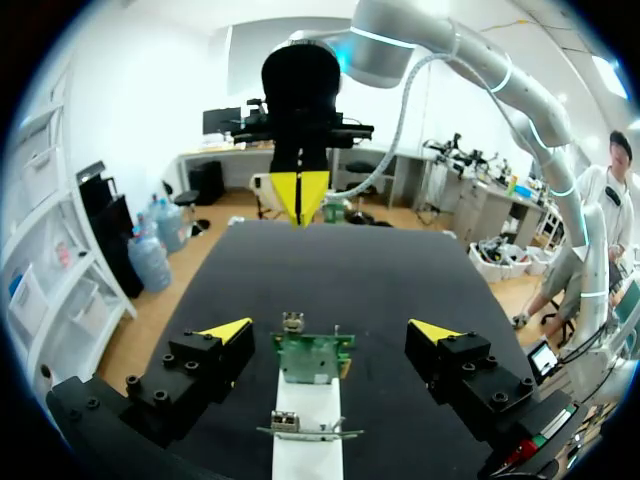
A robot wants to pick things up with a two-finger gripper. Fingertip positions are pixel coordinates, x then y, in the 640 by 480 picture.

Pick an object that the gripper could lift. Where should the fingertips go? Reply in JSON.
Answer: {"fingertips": [[264, 342], [361, 352]]}

